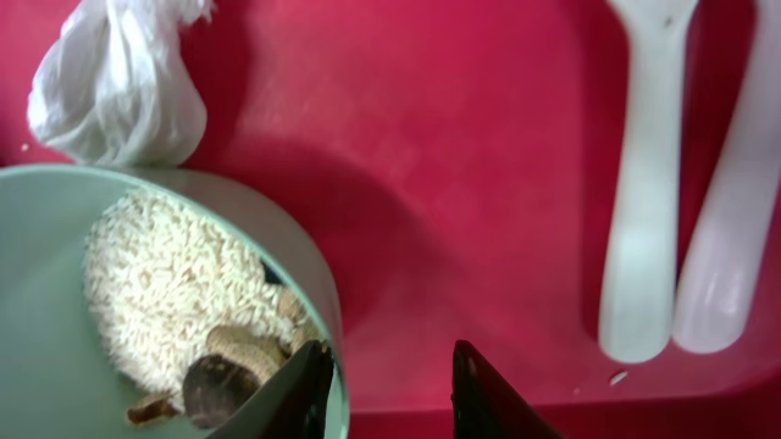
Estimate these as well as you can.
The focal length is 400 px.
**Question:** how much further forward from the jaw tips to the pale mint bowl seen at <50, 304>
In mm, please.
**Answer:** ~36 mm.

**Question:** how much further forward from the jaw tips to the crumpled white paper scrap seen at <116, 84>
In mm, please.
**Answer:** ~29 mm.

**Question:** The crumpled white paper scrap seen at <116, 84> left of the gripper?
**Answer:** Yes.

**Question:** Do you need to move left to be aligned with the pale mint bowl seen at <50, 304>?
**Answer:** Yes.

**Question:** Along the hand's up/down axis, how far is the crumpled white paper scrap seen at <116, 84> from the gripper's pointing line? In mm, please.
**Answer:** Up by 60 mm.

